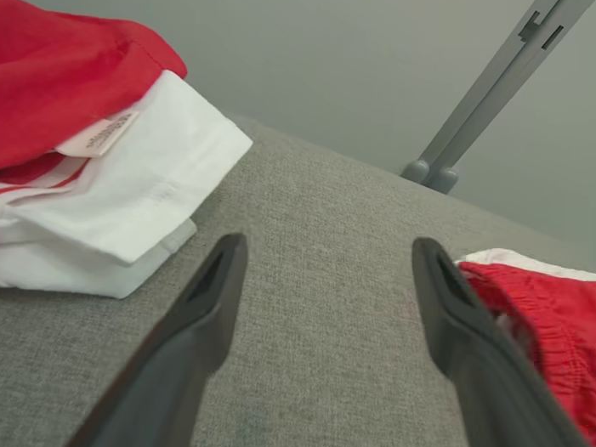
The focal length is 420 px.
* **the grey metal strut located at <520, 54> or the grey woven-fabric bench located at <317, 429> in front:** grey woven-fabric bench
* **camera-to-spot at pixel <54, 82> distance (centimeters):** 16.8
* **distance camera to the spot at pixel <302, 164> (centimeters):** 28.3
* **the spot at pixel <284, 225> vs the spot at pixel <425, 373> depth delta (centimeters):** 3.3
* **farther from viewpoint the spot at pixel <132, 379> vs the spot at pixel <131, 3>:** spot at pixel <131, 3>
